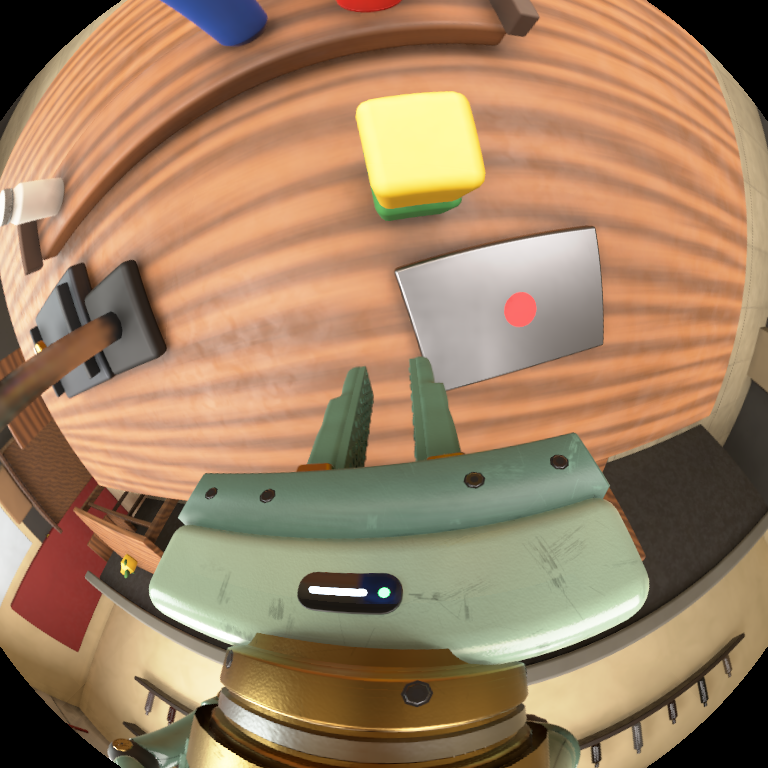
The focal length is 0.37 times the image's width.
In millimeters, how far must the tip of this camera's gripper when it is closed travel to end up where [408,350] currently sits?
148

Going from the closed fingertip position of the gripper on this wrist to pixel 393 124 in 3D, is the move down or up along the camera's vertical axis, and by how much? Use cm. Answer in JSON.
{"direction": "up", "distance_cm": 11.0}

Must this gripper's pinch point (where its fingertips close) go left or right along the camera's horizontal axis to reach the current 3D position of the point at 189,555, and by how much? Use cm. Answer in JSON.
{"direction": "left", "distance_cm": 5.0}

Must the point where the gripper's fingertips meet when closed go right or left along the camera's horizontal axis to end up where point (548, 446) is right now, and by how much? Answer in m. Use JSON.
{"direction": "right", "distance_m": 0.036}

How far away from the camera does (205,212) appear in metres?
0.219

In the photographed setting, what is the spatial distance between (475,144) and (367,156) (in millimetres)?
49

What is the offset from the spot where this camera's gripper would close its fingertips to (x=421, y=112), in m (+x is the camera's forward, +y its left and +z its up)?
(-0.071, -0.013, 0.116)

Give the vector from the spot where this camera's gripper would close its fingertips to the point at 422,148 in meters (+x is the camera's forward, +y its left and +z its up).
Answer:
(-0.061, -0.013, 0.099)

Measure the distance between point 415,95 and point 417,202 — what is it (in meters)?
0.067

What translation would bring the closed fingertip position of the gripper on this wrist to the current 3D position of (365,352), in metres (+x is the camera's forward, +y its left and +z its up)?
(0.146, 0.024, 0.030)

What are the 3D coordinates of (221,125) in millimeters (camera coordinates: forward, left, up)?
(167, 170, 271)

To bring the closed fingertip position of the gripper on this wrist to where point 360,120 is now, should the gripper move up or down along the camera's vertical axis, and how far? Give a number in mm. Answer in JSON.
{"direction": "up", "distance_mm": 116}

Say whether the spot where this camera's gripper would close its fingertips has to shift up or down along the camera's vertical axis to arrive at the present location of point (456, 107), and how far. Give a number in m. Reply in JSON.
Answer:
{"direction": "up", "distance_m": 0.120}

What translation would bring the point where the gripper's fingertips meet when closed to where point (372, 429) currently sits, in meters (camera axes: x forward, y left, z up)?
(0.198, 0.018, -0.061)

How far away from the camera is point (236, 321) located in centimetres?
28.3

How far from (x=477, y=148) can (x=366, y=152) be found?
1.98 inches

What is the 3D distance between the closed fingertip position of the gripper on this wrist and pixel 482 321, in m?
0.150

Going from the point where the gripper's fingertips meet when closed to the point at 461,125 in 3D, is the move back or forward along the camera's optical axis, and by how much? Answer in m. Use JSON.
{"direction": "back", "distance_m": 0.069}

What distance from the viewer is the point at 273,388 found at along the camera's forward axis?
0.326m

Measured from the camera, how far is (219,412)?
0.351m
